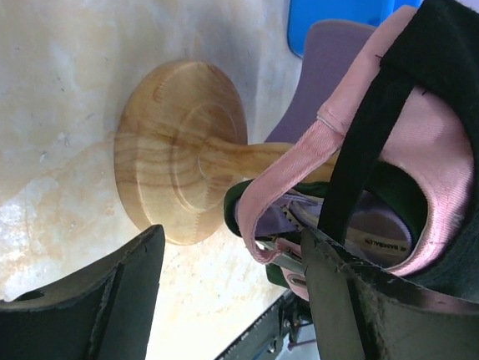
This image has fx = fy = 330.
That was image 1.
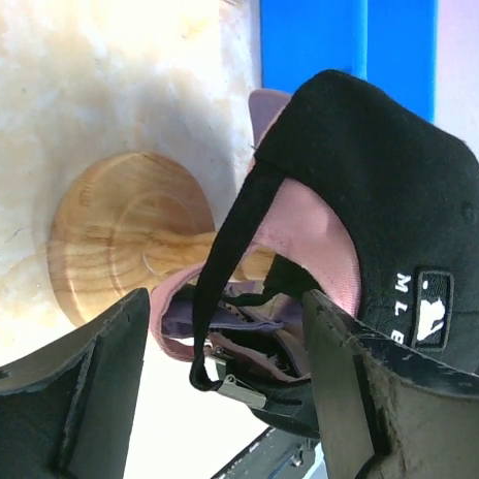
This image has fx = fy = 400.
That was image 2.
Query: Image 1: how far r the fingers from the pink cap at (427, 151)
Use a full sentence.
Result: Measured at the fingertips, my distance to the pink cap at (427, 151) is 9.0 cm.
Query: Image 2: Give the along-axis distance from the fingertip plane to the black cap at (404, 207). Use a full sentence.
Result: For the fingertips to be even with the black cap at (404, 207), the arm must advance 3.1 cm.
